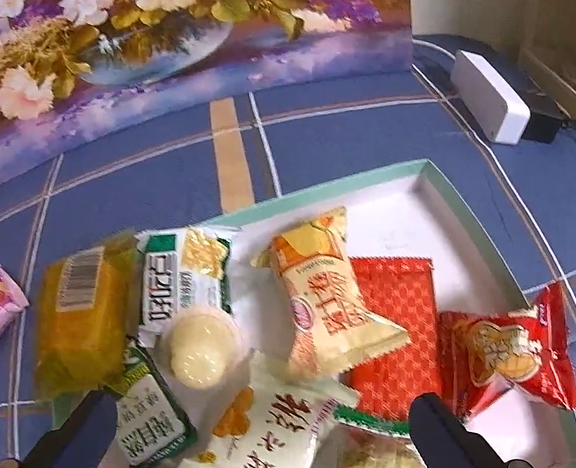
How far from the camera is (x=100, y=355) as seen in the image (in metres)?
0.155

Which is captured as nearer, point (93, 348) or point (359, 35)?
point (93, 348)

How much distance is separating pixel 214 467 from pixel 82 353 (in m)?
0.092

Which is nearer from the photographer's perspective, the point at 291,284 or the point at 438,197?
the point at 291,284

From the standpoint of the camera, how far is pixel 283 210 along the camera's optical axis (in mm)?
242

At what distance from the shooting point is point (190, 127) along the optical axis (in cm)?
34.7

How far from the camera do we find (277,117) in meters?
0.339

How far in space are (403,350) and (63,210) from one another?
32.9 centimetres

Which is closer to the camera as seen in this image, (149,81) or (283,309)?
(283,309)

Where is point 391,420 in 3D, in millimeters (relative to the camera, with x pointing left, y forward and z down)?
(-54, 151, 90)

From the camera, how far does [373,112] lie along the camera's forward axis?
33.1cm

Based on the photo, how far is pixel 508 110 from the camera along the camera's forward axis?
263 millimetres

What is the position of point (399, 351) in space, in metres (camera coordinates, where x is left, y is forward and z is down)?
(-0.064, 0.184, 0.064)

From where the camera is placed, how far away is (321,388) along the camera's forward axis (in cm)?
17.3

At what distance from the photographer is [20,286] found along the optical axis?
0.255m

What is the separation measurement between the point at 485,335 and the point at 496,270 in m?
0.060

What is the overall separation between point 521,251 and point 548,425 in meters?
0.131
